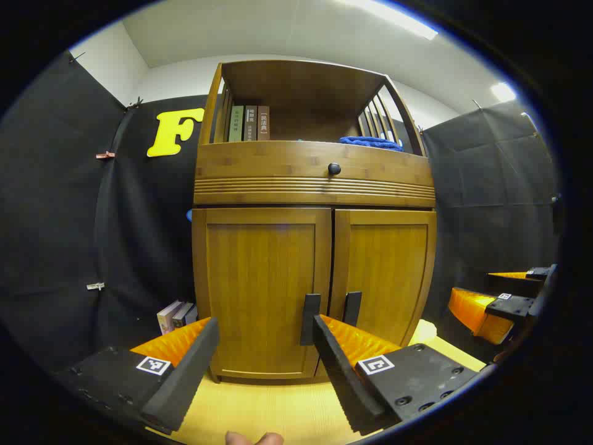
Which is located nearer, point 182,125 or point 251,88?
point 251,88

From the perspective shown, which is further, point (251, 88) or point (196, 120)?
point (196, 120)

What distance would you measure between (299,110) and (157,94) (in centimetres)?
91.3

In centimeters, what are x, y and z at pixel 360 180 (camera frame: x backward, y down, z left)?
(-39.8, -10.1, -13.8)

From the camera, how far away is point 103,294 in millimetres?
524

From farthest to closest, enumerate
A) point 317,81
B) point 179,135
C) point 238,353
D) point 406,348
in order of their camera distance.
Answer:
point 179,135 → point 317,81 → point 238,353 → point 406,348

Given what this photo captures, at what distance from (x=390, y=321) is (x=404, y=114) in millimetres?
637

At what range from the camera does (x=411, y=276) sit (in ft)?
1.293

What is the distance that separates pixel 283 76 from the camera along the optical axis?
0.539 meters

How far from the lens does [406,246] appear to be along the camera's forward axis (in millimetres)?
395

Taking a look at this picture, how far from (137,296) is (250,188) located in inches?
34.19

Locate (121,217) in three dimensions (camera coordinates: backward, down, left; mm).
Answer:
(-649, -31, 797)

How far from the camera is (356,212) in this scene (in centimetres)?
38.5

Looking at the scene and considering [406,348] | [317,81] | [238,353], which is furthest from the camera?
[317,81]

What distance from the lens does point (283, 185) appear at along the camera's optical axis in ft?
1.251

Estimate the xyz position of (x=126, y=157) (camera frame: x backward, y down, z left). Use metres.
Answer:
(-0.658, -0.386, 0.824)

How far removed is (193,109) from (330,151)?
88.1 cm

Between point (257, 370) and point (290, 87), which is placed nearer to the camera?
point (257, 370)

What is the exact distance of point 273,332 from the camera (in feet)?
1.219

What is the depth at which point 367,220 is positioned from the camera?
0.386 m

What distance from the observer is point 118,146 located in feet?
2.081

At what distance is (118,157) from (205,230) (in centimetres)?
85.1

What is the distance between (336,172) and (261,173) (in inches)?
5.84
